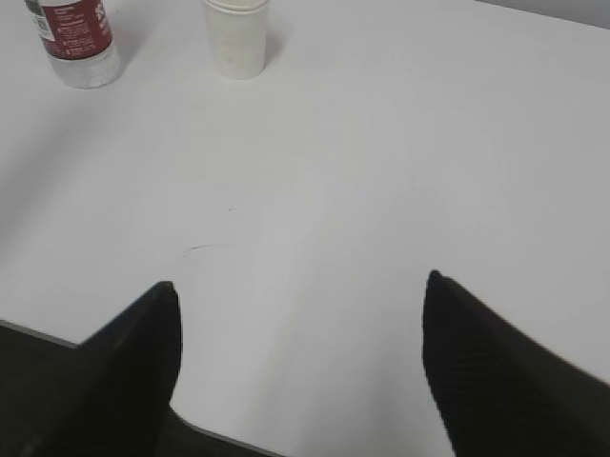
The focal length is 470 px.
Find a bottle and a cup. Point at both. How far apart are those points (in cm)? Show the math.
Bottle: pixel (74, 32), depth ≈ 43.8 cm
Cup: pixel (235, 23), depth ≈ 45.8 cm
Difference in the image plane ≈ 14.7 cm
Depth difference = 45.8 - 43.8 = 2.0 cm
Straight-line distance = √(difference in the image plane² + depth difference²) = √(14.7² + 2.0²) = 14.8 cm
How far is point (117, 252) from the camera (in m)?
0.375
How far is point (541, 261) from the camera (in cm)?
40.5
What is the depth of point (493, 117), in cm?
51.5
